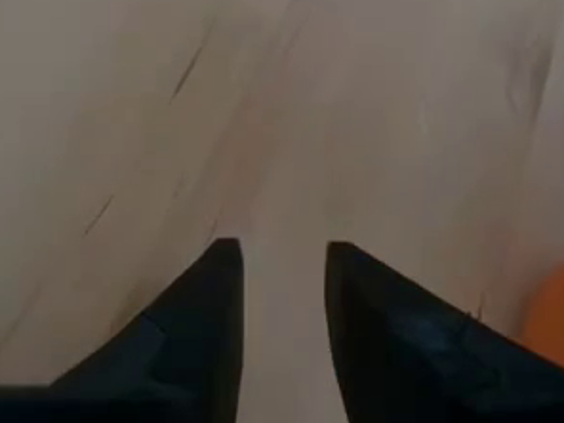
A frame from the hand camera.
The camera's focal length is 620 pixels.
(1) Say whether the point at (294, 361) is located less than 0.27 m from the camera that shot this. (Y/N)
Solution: Y
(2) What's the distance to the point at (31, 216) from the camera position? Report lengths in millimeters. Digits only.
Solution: 117
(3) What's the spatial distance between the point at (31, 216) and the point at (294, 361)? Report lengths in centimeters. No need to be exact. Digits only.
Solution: 6
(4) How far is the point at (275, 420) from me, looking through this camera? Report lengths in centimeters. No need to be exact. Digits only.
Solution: 13
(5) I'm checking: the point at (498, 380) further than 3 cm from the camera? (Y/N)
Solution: Y
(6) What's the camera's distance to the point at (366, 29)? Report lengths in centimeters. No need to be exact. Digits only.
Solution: 18
